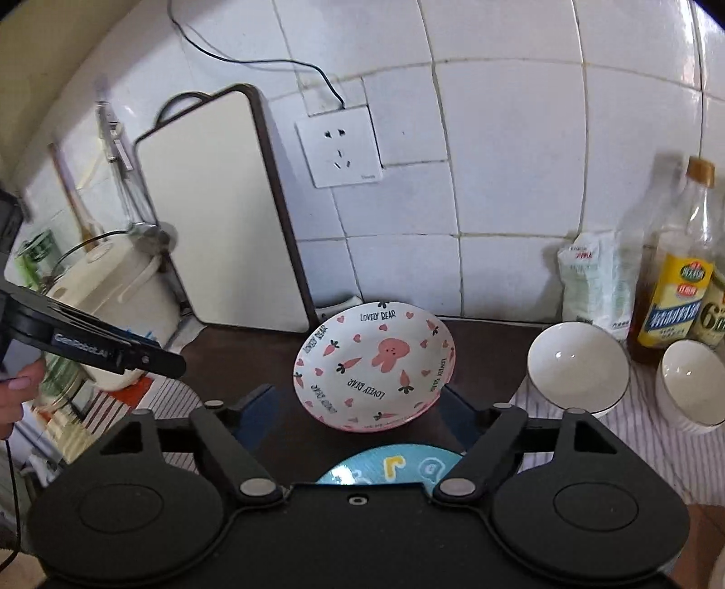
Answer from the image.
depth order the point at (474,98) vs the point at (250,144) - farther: point at (250,144)
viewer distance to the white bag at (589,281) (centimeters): 31
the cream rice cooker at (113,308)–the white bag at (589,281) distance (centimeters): 66
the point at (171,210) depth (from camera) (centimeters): 45
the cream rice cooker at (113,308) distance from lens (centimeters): 43
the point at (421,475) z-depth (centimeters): 28
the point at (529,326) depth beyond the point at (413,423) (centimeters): 5
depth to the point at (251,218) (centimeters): 41
